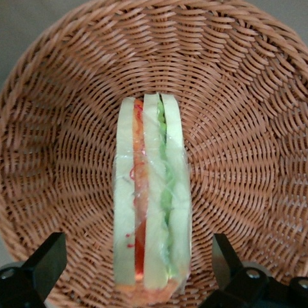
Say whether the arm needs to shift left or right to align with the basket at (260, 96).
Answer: Right
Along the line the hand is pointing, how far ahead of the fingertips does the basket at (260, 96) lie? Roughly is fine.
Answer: Roughly 0.07 m
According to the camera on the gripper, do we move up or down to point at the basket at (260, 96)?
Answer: Up
